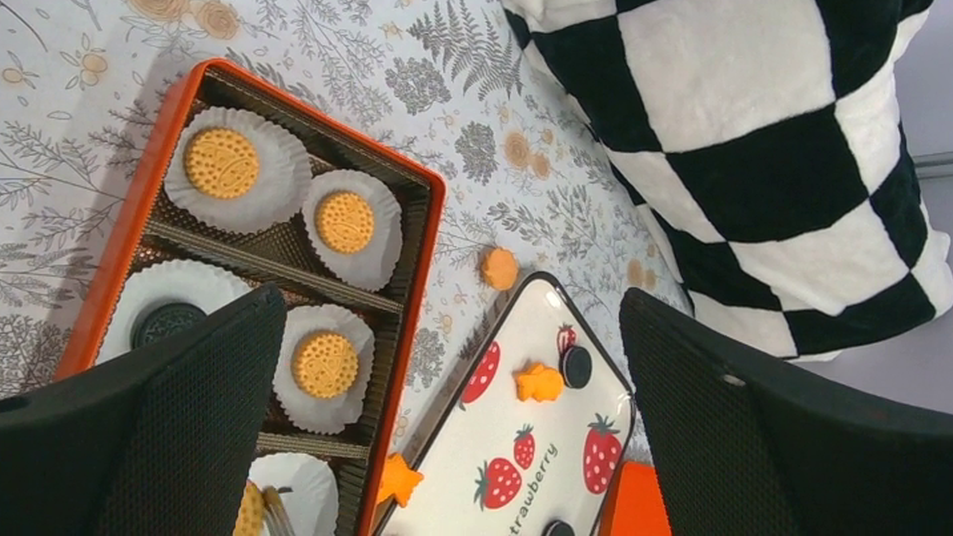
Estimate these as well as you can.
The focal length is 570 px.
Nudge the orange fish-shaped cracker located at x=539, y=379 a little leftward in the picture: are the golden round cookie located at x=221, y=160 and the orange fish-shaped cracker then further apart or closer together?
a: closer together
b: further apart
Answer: a
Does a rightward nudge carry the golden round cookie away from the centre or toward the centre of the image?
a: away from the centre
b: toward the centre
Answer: b
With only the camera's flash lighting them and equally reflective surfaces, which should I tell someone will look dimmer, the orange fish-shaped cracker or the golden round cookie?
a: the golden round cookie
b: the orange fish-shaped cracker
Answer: b
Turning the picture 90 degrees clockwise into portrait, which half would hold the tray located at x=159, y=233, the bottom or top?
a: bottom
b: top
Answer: b
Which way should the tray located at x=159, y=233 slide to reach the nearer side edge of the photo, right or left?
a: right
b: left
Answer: b
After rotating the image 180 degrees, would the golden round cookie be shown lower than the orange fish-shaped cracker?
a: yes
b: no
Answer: a
